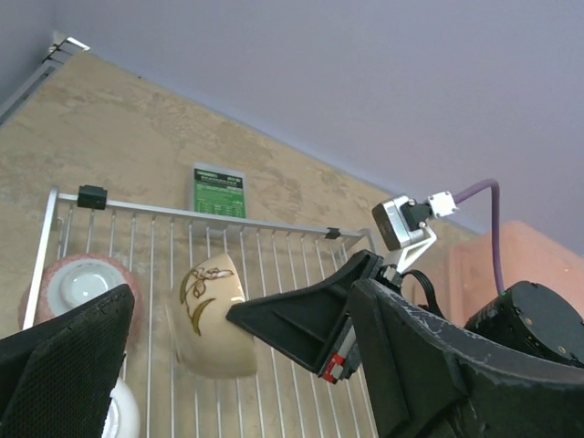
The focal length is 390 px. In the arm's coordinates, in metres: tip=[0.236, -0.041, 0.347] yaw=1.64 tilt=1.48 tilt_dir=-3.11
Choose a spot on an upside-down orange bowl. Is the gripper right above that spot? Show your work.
Upside-down orange bowl: at (80, 284)
Going straight down, the gripper lands at: (139, 414)
Error right in the picture: about -0.074 m
Error up in the picture: about 0.099 m
Picture right, in the arm's axes = (cos(yaw), sin(yaw)) = (cos(1.64), sin(1.64)) = (-0.069, 0.998)
Picture up, in the arm's axes = (-sin(yaw), cos(yaw)) = (-0.998, -0.069)
Move = error right * picture right + error up * picture up = -0.074 * (-0.069, 0.998) + 0.099 * (-0.998, -0.069) = (-0.094, -0.081) m
New position = tip + move = (0.236, -0.041) + (-0.094, -0.081) = (0.142, -0.122) m
Length of the move = sqrt((-0.094)^2 + (-0.081)^2) = 0.124 m
Lined up (within 0.02 m)? 0.124 >= 0.02, so no
